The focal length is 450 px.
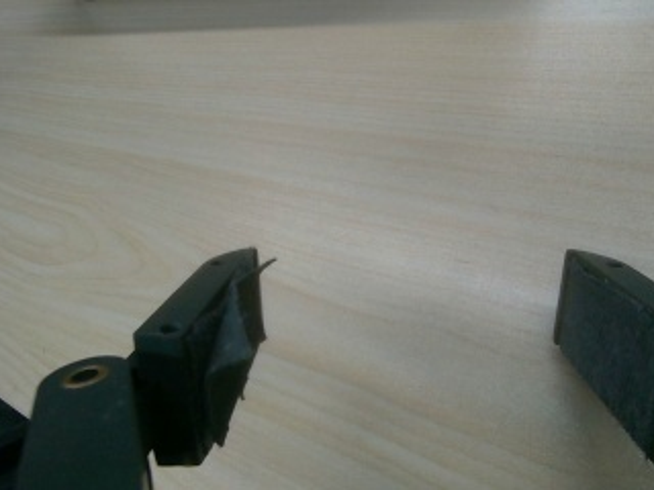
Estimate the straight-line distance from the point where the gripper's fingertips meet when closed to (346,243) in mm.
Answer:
42

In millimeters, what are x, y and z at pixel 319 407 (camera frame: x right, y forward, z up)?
(-2, 131, -48)

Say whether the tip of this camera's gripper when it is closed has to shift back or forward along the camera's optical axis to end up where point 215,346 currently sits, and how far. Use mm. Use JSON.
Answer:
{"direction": "back", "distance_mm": 34}

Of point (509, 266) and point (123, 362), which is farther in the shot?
point (509, 266)

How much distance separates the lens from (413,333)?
12.9cm

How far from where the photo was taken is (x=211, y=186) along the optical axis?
18.8 centimetres

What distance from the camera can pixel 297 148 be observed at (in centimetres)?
17.9

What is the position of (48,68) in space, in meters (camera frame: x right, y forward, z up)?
(-0.171, 0.290, 0.110)

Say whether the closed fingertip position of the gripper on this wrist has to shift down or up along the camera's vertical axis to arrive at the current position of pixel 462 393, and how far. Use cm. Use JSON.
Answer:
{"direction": "down", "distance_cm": 3.4}

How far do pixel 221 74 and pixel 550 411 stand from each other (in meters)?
0.198

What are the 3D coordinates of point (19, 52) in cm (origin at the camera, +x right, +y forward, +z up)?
(-20.4, 31.5, 12.9)

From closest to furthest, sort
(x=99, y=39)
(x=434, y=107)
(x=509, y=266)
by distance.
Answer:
(x=509, y=266) → (x=434, y=107) → (x=99, y=39)

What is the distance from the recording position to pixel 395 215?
0.148 metres

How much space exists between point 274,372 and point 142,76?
18.5cm

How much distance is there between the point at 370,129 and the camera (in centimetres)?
16.8

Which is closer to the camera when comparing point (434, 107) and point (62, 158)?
point (434, 107)

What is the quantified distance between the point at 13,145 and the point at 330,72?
7.58 inches

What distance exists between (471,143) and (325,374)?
9.0 cm

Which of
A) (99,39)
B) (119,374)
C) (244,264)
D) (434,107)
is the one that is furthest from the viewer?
(99,39)

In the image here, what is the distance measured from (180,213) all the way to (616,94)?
16.6cm

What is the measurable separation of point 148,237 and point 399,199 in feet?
0.349

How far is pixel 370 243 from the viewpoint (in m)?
0.147

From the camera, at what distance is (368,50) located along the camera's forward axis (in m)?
0.187

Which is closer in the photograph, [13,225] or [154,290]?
[154,290]

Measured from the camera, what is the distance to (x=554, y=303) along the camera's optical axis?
117 millimetres

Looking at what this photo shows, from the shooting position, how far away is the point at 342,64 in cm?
18.9

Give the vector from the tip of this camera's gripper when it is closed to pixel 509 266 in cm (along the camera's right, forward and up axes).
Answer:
(3.4, 1.5, 0.0)
